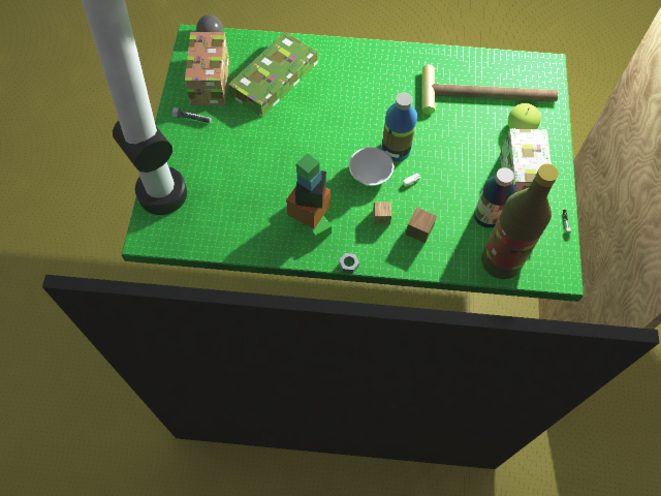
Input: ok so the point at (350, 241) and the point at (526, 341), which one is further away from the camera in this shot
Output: the point at (350, 241)
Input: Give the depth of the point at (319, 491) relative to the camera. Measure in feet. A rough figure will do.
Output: 6 ft
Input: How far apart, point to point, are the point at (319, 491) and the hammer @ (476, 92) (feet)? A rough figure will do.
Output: 4 ft
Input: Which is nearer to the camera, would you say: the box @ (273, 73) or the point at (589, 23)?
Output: the box @ (273, 73)
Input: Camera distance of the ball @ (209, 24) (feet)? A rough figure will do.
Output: 5 ft
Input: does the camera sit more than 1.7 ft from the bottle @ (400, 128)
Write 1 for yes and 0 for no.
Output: 1
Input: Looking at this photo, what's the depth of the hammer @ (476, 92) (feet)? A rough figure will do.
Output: 5 ft
